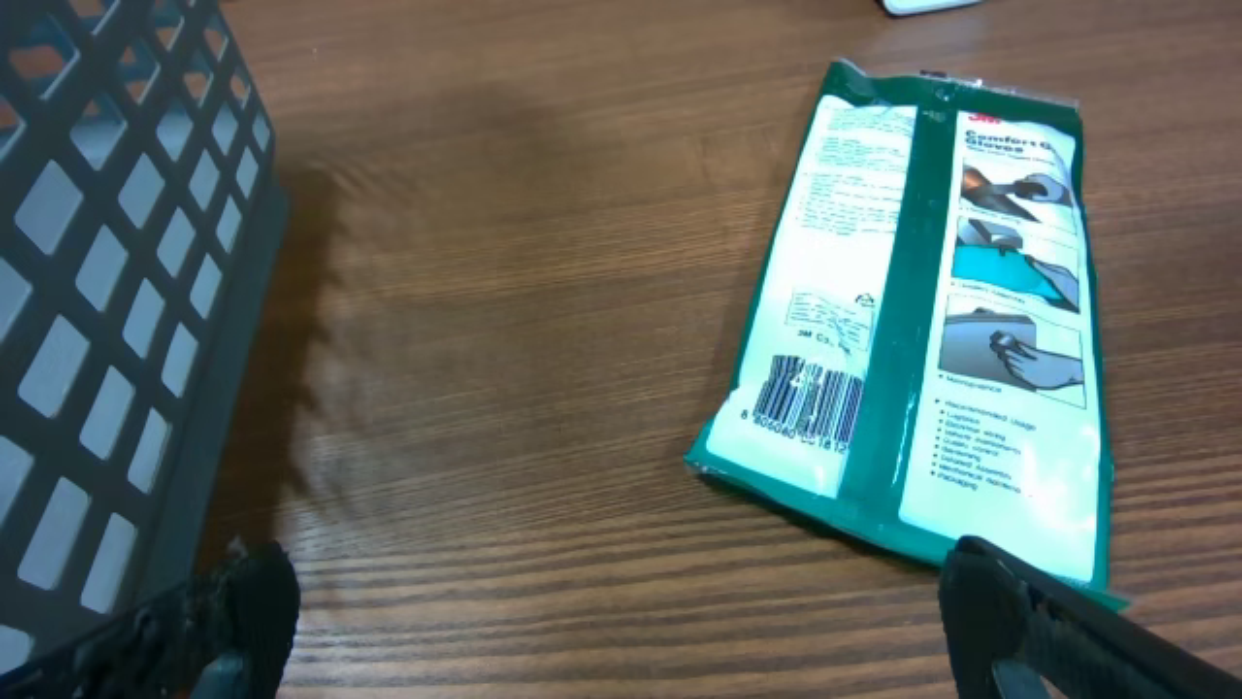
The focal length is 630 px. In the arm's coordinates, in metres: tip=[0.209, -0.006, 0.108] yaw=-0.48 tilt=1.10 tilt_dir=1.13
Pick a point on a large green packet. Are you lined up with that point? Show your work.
Large green packet: at (907, 420)
Spot straight below the gripper: below the image
Offset right in the image ≈ 0.094 m
Offset up in the image ≈ 0.087 m
Image right, in the arm's axes = (cos(yaw), sin(yaw)) = (cos(-0.48), sin(-0.48)) = (0.887, -0.462)
Image up, in the arm's axes = (-sin(yaw), cos(yaw)) = (0.462, 0.887)
Move = offset right * image right + offset up * image up = 0.094 * (0.887, -0.462) + 0.087 * (0.462, 0.887) = (0.124, 0.034) m
Goal = tip + move = (0.209, -0.006) + (0.124, 0.034) = (0.333, 0.028) m
Distance to move = sqrt(0.124^2 + 0.034^2) = 0.129 m
Lined up (within 0.02 m)? 0.129 >= 0.02, so no
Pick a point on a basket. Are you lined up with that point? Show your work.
Basket: at (144, 206)
Spot straight below the gripper: below the image
Offset right in the image ≈ -0.165 m
Offset up in the image ≈ 0.135 m
Image right, in the arm's axes = (cos(yaw), sin(yaw)) = (cos(-0.48), sin(-0.48)) = (0.887, -0.462)
Image up, in the arm's axes = (-sin(yaw), cos(yaw)) = (0.462, 0.887)
Move = offset right * image right + offset up * image up = -0.165 * (0.887, -0.462) + 0.135 * (0.462, 0.887) = (-0.084, 0.196) m
Goal = tip + move = (0.209, -0.006) + (-0.084, 0.196) = (0.125, 0.190) m
Distance to move = sqrt((-0.084)^2 + 0.196^2) = 0.213 m
Lined up (within 0.02 m)? 0.213 >= 0.02, so no
